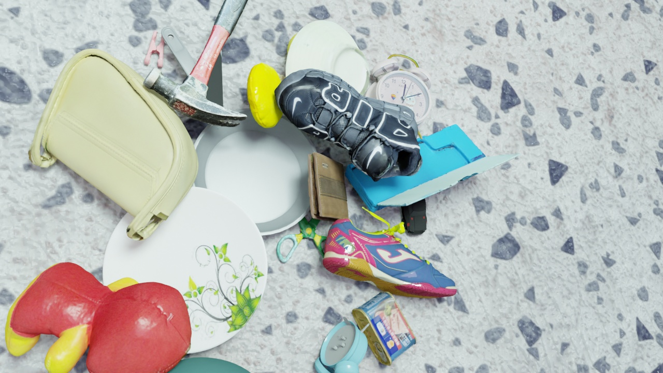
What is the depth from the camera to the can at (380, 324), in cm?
75.4
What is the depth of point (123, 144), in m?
0.61
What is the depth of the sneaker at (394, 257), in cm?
75.3
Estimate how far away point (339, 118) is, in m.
0.65
